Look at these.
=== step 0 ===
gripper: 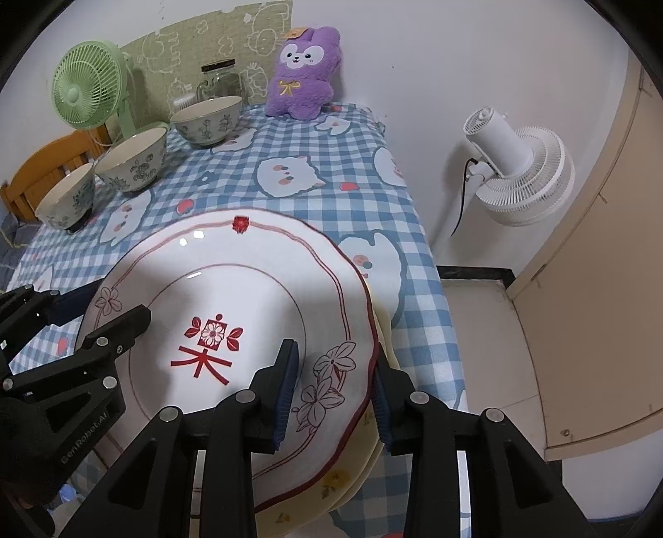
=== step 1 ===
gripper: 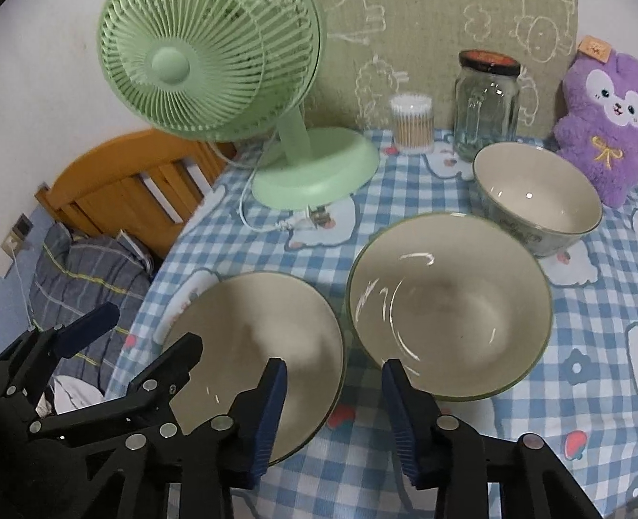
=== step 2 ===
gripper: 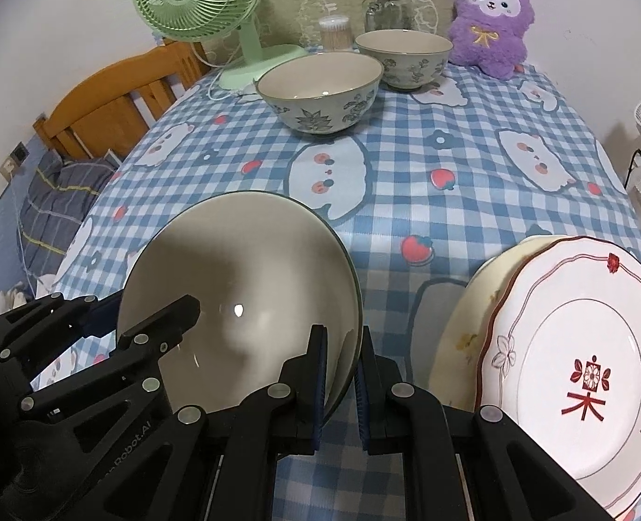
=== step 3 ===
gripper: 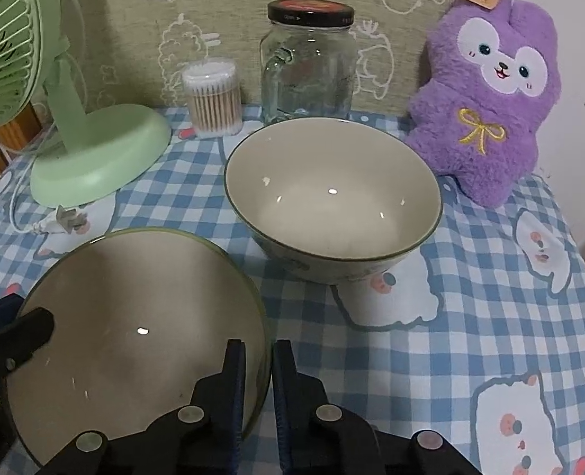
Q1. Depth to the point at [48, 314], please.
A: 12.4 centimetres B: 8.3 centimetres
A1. A

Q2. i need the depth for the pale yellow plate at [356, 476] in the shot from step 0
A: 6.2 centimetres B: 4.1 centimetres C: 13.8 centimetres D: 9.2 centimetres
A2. D

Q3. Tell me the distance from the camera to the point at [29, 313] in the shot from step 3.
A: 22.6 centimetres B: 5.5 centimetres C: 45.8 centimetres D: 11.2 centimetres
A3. D

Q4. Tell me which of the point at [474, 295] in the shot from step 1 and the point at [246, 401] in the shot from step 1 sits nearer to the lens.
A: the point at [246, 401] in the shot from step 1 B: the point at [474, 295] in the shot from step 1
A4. A

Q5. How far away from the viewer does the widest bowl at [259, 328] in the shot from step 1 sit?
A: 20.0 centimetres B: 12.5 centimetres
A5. A

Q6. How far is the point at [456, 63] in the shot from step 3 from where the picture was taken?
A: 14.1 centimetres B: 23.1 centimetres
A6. B

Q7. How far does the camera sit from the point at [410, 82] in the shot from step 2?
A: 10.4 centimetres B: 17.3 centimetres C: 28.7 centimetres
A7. C

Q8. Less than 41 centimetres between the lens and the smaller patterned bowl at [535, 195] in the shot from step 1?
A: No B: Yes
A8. B

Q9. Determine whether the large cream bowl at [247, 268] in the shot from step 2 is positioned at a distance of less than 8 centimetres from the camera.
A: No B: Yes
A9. A

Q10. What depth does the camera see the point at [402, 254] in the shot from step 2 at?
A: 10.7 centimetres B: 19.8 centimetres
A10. B

